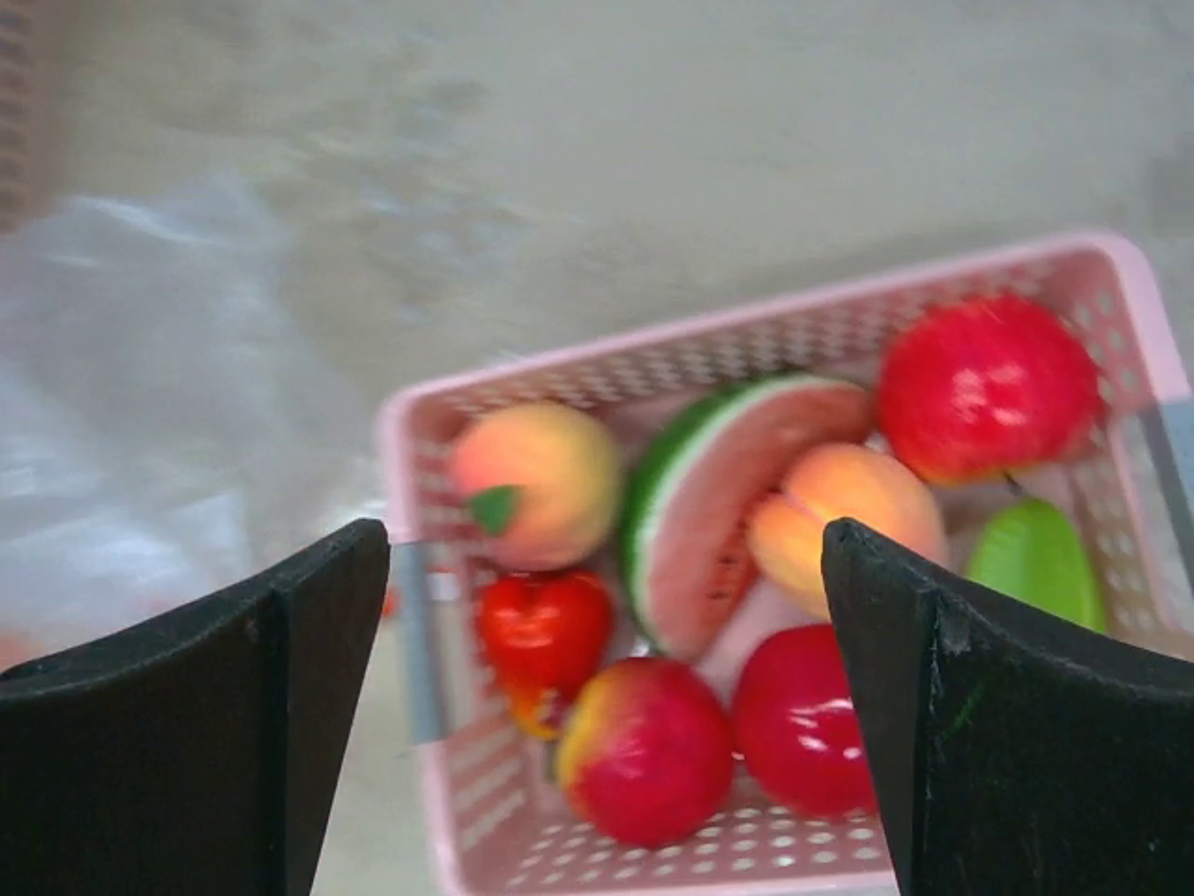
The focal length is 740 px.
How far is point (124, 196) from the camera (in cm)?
46.1
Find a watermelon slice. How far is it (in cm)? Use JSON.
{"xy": [715, 462], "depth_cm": 29.8}
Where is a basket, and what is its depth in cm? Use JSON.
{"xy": [504, 829], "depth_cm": 31.1}
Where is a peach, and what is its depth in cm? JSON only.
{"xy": [840, 480], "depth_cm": 27.8}
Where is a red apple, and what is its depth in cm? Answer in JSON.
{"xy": [989, 387], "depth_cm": 26.2}
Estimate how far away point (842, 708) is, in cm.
26.6
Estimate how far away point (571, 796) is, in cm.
28.7
